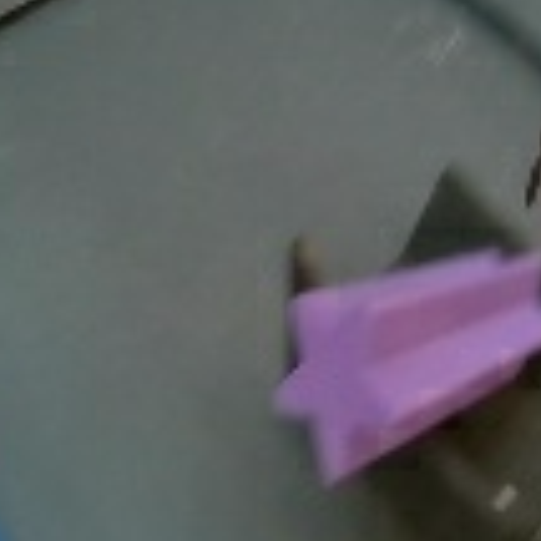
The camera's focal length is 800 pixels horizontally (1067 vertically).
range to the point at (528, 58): 18.6 in.
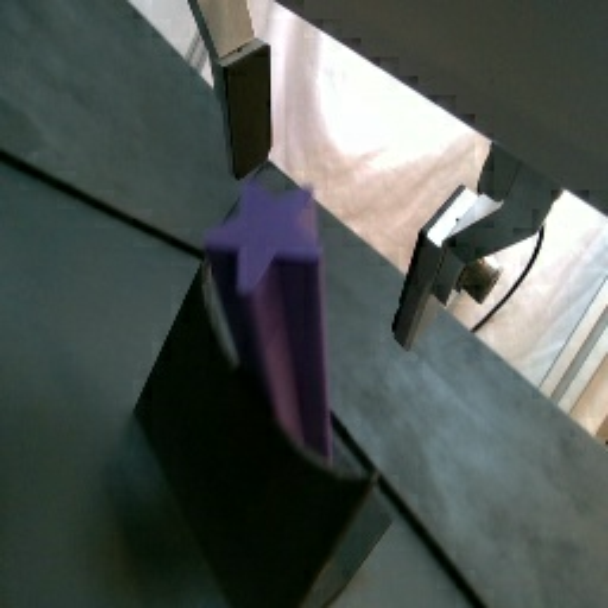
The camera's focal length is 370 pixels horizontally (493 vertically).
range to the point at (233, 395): 6.8 in.
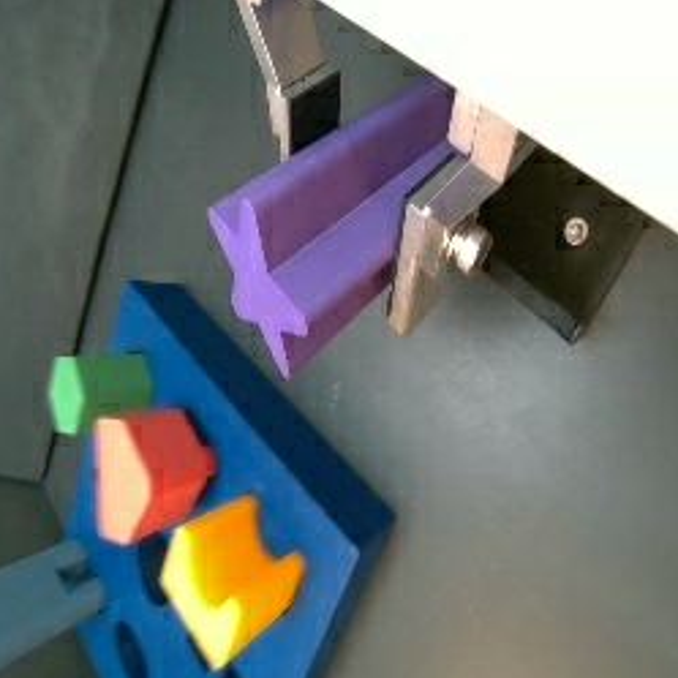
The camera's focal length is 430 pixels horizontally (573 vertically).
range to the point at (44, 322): 16.6 in.
